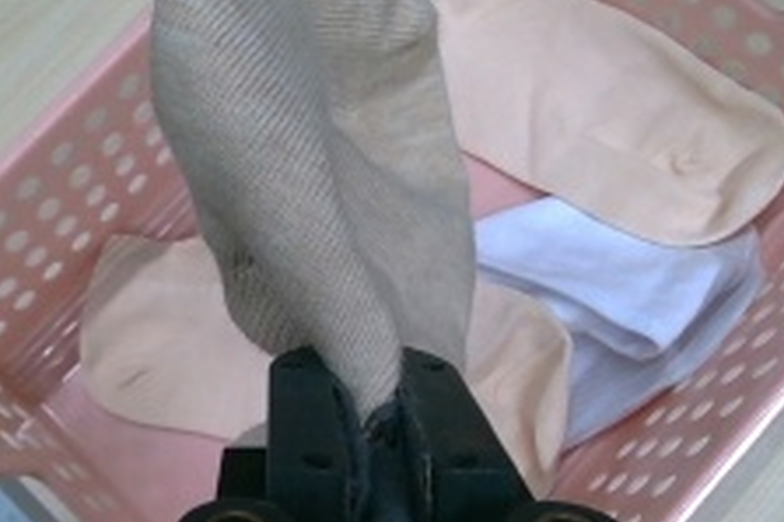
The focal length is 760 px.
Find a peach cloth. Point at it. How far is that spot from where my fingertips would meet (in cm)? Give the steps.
Where the fingertips would meet: at (355, 422), depth ≈ 11.4 cm
Peach cloth: at (596, 113), depth ≈ 29.5 cm
Forward = object depth - fingertip depth = 29.5 - 11.4 = 18.1 cm
Right of the fingertips ≈ 11.0 cm
Down from the fingertips ≈ -10.8 cm
Straight-line distance = √(forward² + right² + down²) = √(18.1² + 11.0² + (-10.8)²) = 23.8 cm
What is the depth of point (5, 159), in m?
0.226
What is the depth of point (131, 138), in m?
0.262
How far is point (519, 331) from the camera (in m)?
0.261
